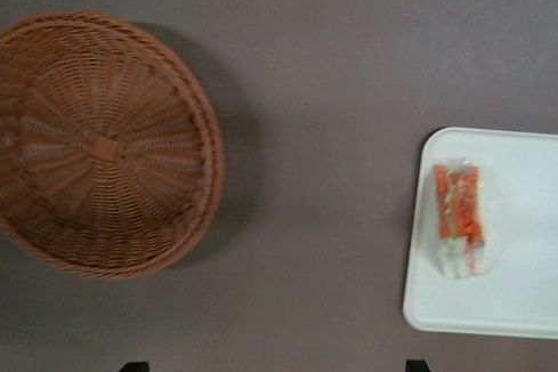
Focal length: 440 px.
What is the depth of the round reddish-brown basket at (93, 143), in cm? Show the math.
Physical size ~ 29.0 cm
Edge pixels: (99, 14), (99, 276)
Size in pixels = 276 - 14 = 262 px
Depth = focal length * physical size / size in pixels = 440 * 29.0 / 262 = 48.7 cm
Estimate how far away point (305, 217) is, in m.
0.545
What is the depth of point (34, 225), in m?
0.520
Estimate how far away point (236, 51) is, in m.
0.493
